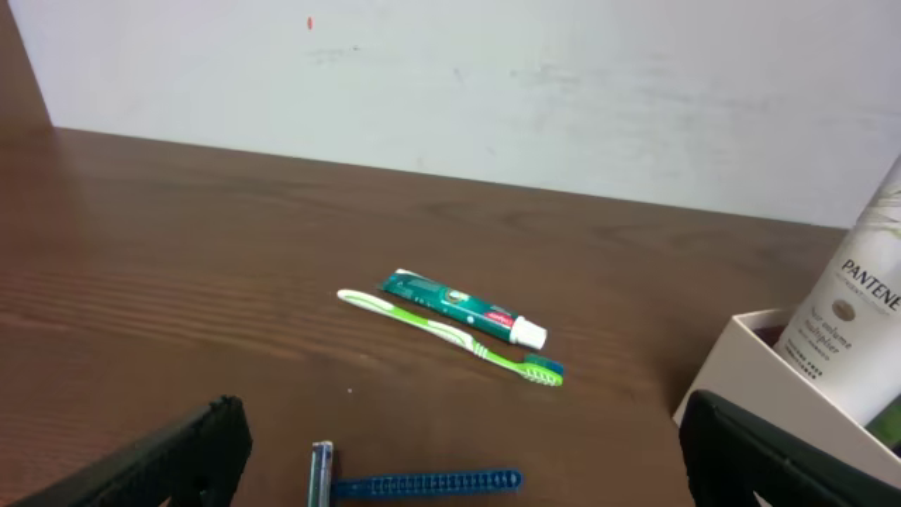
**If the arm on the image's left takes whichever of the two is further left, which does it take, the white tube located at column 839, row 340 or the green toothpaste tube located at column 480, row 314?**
the green toothpaste tube

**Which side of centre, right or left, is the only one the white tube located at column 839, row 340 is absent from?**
left

